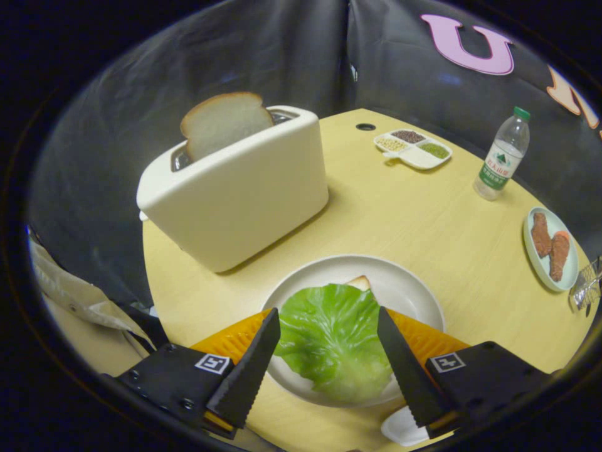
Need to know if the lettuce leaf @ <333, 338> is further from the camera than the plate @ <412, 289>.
nope
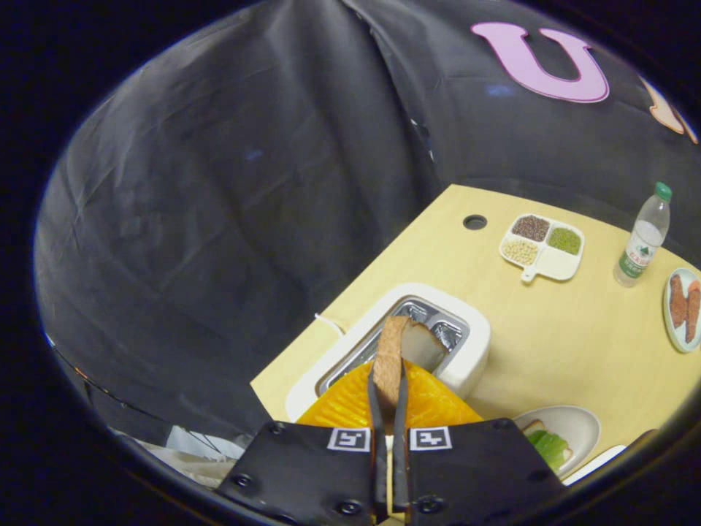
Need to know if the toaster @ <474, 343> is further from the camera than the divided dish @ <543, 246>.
nope
